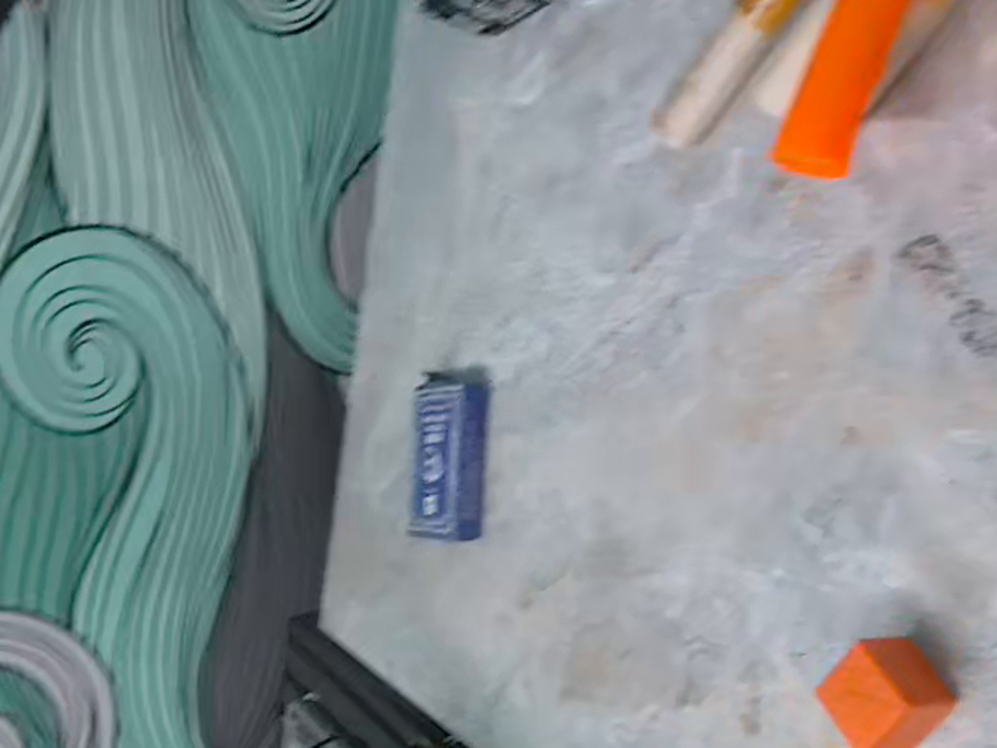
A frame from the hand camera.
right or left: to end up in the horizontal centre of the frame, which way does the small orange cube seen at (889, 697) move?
Left
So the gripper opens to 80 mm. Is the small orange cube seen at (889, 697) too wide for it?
No
